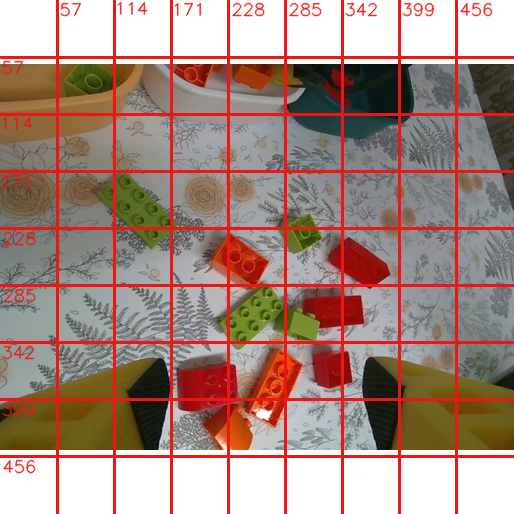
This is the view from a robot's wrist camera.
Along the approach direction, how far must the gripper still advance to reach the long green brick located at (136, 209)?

18.9 cm

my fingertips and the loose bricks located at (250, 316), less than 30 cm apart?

Yes

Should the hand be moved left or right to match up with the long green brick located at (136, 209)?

Left

